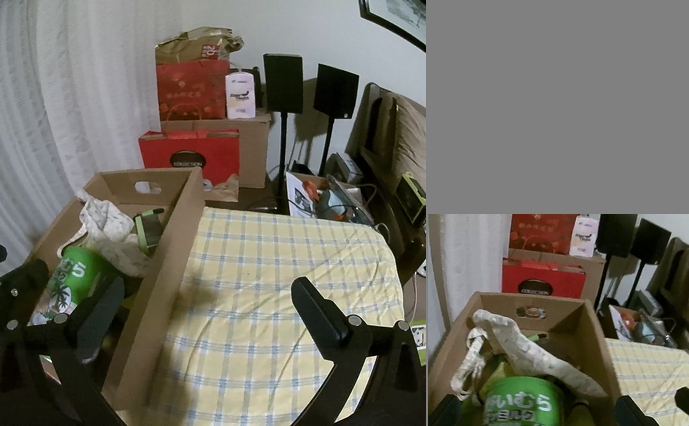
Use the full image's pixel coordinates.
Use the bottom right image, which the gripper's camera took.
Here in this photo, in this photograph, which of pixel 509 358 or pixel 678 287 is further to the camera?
pixel 678 287

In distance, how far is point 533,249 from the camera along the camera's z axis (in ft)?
2.11

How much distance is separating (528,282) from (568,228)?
0.827 ft

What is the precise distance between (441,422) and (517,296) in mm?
308

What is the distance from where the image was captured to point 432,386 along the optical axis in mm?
168

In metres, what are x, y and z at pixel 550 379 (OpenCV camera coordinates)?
(-0.009, 0.069, 0.207)

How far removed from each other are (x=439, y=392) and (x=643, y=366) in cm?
40.4

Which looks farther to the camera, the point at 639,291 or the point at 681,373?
the point at 639,291

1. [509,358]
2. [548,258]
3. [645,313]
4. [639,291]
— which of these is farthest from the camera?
[639,291]

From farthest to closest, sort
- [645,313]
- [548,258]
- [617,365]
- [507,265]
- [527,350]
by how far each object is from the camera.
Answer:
[645,313]
[548,258]
[507,265]
[617,365]
[527,350]

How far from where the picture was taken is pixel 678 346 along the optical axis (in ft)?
2.41

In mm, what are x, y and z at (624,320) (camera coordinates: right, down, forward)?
(308, -1, 822)

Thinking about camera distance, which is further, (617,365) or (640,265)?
(640,265)

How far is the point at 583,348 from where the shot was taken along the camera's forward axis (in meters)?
0.34

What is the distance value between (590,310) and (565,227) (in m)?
0.42

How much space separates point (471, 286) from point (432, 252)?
0.15 m

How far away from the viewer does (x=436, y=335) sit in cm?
31.3

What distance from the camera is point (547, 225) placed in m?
0.60

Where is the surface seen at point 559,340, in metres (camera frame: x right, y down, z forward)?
(0.003, 0.045, 0.398)

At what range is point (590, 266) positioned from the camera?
0.68m

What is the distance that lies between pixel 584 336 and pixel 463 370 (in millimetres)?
219

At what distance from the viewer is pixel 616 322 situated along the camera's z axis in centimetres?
74.9

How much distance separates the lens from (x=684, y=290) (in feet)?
2.99
